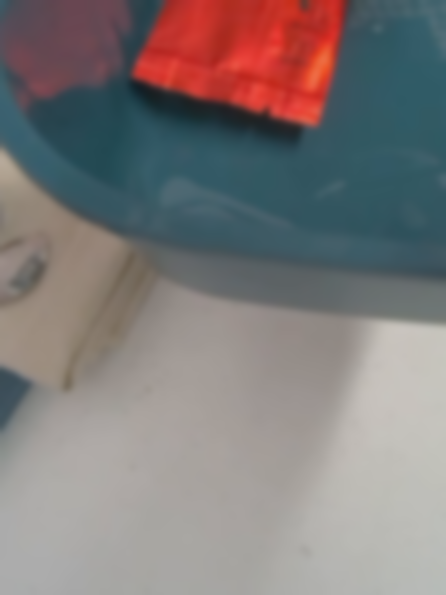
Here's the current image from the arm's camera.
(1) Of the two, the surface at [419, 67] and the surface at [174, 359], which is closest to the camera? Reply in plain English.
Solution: In the comparison between the surface at [419, 67] and the surface at [174, 359], the closer to the camera is the surface at [419, 67].
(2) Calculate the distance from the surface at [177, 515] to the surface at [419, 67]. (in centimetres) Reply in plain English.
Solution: The Euclidean distance from the surface at [177, 515] to the surface at [419, 67] measures 25.4 cm.
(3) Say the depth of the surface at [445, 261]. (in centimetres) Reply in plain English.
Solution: The distance between the lens and the surface at [445, 261] is 8.6 cm.
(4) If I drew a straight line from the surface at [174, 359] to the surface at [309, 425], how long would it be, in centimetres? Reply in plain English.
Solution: The Euclidean distance from the surface at [174, 359] to the surface at [309, 425] measures 9.2 cm.
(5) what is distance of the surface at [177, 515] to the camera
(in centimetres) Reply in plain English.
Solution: The picture puts the surface at [177, 515] at a depth of 28.9 cm.
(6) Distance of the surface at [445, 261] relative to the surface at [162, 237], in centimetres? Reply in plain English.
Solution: A string stretched from the surface at [162, 237] to the surface at [445, 261] would measure 4.7 cm.
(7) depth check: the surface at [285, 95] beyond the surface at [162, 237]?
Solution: yes
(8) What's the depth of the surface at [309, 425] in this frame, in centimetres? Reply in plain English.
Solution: Along the camera's viewing axis, the surface at [309, 425] is 28.3 cm out.
